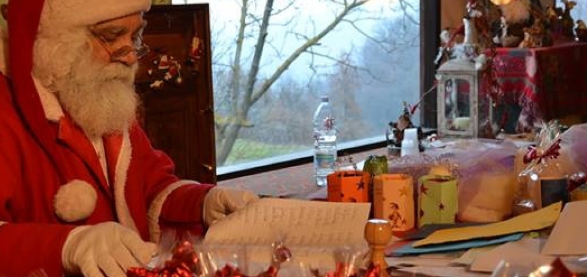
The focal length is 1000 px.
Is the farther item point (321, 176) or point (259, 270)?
point (321, 176)

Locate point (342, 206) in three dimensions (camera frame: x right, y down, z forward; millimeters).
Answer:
(89, 124, 1831)

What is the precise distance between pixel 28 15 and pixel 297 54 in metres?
3.66

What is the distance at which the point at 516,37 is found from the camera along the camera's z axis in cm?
571

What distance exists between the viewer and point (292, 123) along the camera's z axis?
5754mm

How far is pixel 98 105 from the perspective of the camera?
86.1 inches

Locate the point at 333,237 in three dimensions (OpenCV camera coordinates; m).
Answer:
(0.07, 0.17, 1.69)

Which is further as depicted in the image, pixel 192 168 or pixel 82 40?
pixel 192 168

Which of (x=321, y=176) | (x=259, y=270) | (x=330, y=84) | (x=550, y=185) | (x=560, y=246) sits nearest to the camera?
(x=259, y=270)

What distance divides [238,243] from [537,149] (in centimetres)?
78

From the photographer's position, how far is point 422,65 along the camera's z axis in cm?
628

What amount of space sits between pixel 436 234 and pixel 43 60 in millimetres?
939

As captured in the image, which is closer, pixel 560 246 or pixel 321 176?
pixel 560 246

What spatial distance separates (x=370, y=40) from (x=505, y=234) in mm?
4461

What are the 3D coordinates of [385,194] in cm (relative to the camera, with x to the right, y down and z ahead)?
(18, 11, 199)

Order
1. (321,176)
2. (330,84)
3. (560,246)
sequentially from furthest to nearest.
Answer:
(330,84) > (321,176) > (560,246)

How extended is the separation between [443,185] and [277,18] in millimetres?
3701

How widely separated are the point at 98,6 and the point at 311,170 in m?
3.24

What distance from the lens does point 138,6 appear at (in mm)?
2239

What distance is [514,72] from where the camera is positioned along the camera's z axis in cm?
544

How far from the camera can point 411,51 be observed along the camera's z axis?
6509 millimetres

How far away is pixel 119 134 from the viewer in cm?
229

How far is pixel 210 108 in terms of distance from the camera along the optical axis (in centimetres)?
373
